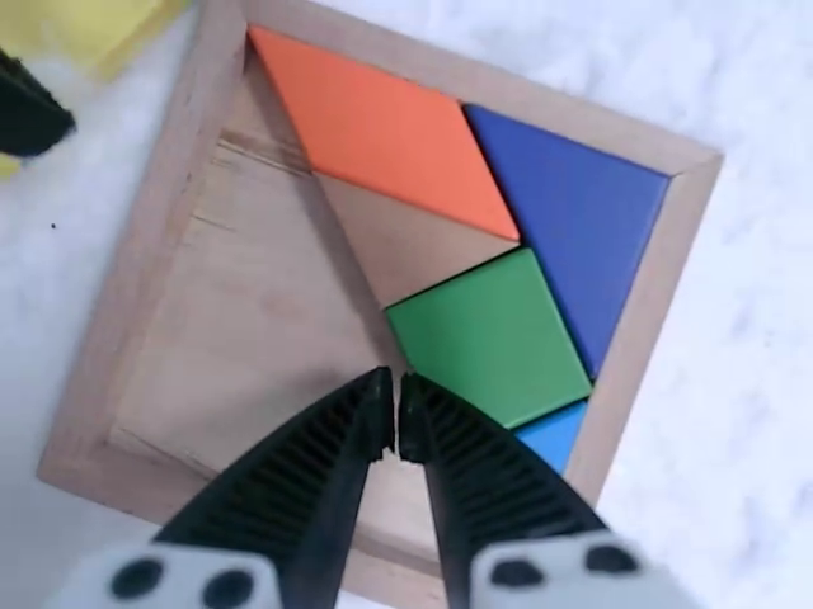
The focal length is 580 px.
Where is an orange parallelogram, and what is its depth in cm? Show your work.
Pixel: (382, 133)
Endpoints: (366, 187), (405, 80)
Span in the image = sqrt((405 - 366)**2 + (187 - 80)**2) = 114 px
True span ~ 2.5 cm
Distance from the camera = focal length * true span / span in the image = 580 * 2.5 / 114 = 12.7 cm
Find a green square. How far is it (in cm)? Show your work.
Pixel: (489, 335)
Endpoints: (457, 276), (521, 424)
Span in the image = sqrt((521 - 457)**2 + (424 - 276)**2) = 161 px
True span ~ 3.6 cm
Distance from the camera = focal length * true span / span in the image = 580 * 3.6 / 161 = 13.0 cm
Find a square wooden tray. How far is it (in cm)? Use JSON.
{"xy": [137, 296], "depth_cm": 13.3}
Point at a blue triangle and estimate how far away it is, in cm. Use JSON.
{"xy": [578, 216], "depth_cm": 12.7}
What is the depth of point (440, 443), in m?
0.103
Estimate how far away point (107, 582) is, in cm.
7.1
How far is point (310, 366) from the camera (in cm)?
13.5
